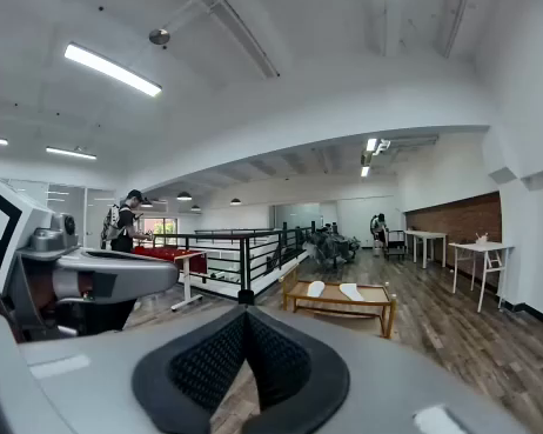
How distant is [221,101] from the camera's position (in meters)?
2.798

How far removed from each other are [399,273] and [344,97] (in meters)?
3.529

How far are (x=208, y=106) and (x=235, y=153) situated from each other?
1306 millimetres

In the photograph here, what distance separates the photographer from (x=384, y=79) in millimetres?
1764

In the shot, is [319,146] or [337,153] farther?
[337,153]

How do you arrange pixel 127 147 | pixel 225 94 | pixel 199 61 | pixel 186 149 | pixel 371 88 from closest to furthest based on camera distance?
pixel 371 88 → pixel 199 61 → pixel 225 94 → pixel 186 149 → pixel 127 147

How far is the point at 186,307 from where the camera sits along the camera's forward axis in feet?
7.024

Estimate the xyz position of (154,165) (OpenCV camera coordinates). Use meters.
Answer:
(-2.776, -1.271, 3.632)

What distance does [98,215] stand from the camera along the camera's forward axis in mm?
3762

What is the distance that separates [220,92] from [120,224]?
9.305 ft

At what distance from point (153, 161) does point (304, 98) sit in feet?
11.973

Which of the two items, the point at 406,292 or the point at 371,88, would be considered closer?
the point at 371,88

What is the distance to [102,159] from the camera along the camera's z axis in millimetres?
3754

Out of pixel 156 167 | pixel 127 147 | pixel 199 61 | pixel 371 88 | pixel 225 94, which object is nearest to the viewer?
pixel 371 88

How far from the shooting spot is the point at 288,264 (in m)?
4.658

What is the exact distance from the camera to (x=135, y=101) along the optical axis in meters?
2.635

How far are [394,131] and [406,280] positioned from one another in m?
2.700

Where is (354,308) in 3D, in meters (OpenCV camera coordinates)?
(1.122, 1.199, 2.132)

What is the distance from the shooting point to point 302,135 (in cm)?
221.0

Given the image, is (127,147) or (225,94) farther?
(127,147)

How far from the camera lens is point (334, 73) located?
2.022 meters

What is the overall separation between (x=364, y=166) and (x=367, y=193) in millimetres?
1418

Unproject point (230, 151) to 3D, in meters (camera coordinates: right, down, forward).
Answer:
(-0.627, -1.051, 2.674)
